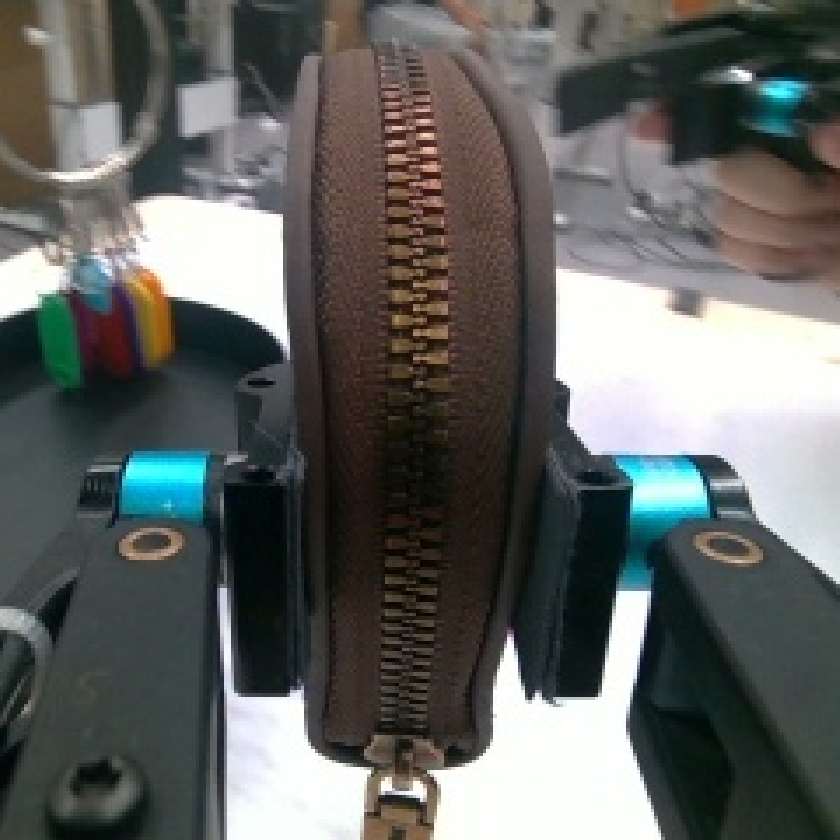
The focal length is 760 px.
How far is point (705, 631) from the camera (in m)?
0.062
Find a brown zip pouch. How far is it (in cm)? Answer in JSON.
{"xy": [418, 236], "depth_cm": 7.9}
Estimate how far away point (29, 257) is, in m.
0.522
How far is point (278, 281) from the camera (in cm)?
49.2
